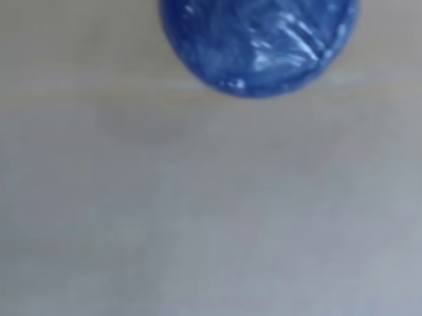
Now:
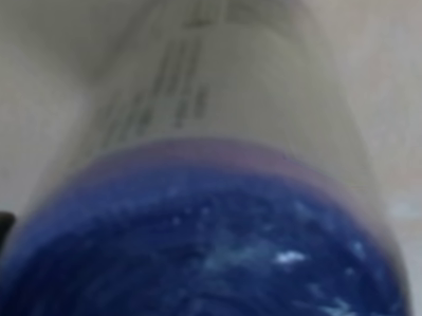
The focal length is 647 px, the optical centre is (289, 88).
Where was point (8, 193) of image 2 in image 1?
[103, 60]
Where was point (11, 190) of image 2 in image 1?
[105, 58]
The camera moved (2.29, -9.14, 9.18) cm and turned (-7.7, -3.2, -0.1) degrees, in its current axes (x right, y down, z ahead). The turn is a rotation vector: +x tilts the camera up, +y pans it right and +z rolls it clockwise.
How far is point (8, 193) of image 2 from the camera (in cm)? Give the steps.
In image 1: (103, 60)
Lens distortion: small
Corrected for the turn = (103, 60) rotated by (7.7, 3.2, 0.1) degrees = (139, -27)
Parallax in y = -27 − 193 = -220 px
Pixels from centre = -27 − 88 = -115 px
Depth = (focal length × move down − pixels from centre × move ahead) / parallax = (647 × (-9.14) − (-115) × 9.18) / (-220) = (-5913.58 − (-1055.7)) / (-220) = -4857.88 / (-220) = 22.1 cm
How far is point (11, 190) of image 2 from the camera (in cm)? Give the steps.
In image 1: (105, 58)
Lens distortion: small
Corrected for the turn = (105, 58) rotated by (7.7, 3.2, 0.1) degrees = (141, -29)
Parallax in y = -29 − 190 = -219 px
Pixels from centre = -29 − 88 = -117 px
Depth = (focal length × move down − pixels from centre × move ahead) / parallax = (647 × (-9.14) − (-117) × 9.18) / (-219) = (-5913.58 − (-1074.06)) / (-219) = -4839.52 / (-219) = 22.1 cm
